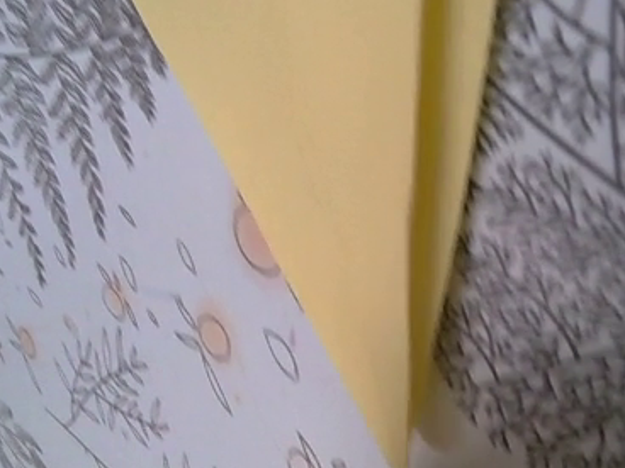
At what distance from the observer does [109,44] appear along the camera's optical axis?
119 mm

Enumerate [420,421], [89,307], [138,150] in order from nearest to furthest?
[420,421], [138,150], [89,307]

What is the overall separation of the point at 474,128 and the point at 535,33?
11 mm

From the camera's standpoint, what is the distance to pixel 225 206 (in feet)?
0.346

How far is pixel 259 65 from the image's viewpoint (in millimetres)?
89

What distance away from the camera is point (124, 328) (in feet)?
0.460

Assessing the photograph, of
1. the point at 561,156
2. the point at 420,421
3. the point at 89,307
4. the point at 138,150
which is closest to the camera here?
the point at 561,156

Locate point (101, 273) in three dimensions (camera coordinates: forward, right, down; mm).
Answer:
(142, -43, 8)

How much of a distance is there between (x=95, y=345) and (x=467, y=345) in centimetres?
10.1

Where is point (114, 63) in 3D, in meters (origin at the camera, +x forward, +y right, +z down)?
(0.119, -0.033, -0.028)

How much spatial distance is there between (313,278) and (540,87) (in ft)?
0.132

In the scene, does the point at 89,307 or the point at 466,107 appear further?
the point at 89,307

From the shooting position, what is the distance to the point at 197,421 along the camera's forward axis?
0.127m

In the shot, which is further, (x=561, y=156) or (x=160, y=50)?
(x=160, y=50)

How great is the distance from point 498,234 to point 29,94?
0.365 feet

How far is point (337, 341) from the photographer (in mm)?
90

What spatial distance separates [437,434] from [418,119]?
40 mm

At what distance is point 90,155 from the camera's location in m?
0.133

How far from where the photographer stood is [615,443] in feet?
0.211

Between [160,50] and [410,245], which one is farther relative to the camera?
[160,50]

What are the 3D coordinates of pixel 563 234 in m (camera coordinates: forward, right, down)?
(0.065, 0.025, 0.000)

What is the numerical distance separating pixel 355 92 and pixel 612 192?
0.032 metres

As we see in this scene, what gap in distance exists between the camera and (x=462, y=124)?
2.72 inches
